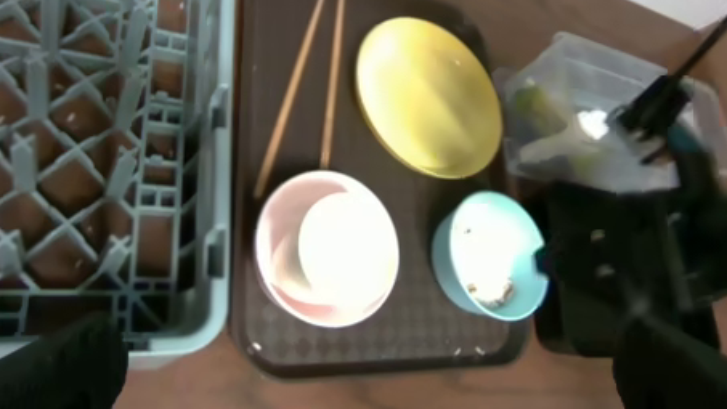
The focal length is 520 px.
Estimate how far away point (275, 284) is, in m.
0.401
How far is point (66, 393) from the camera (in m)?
0.083
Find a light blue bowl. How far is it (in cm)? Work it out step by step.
Position in the image: (490, 225)
Endpoints: (489, 191), (489, 315)
Apparent size = 315 − 191 = 124 px
True size ≈ 11.7 cm
Depth = focal length × true size / apparent size = 520 × 11.7 / 124 = 49.1 cm
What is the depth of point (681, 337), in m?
0.080
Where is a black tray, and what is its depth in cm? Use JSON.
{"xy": [418, 336], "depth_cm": 46.2}
